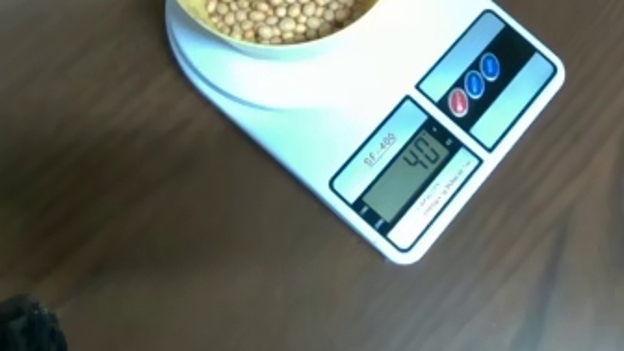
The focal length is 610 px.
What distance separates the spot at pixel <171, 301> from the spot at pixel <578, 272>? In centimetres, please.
21.8

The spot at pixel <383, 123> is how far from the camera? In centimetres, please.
32.5

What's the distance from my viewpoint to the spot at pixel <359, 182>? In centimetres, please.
31.9

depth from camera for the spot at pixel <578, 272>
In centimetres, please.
32.2

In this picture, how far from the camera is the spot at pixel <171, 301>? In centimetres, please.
33.0

